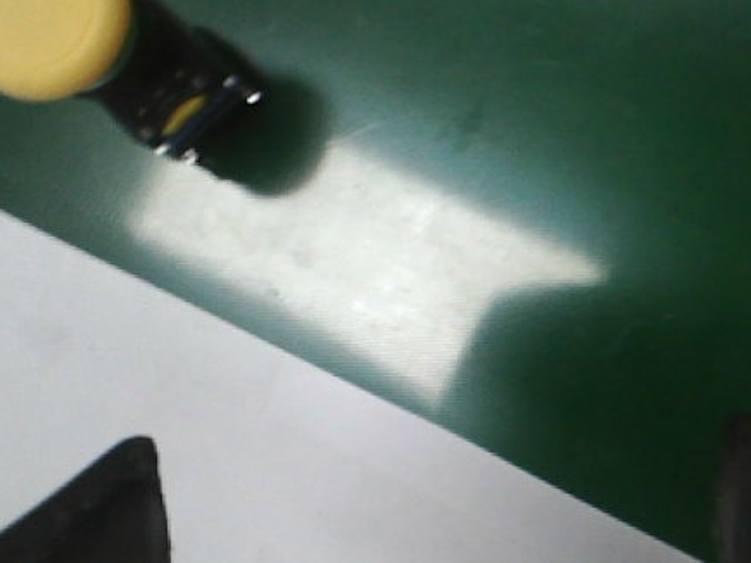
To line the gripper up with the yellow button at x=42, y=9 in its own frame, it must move 58 mm up.
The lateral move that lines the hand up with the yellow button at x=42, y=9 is 80 mm left.
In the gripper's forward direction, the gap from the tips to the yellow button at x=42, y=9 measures 75 mm.
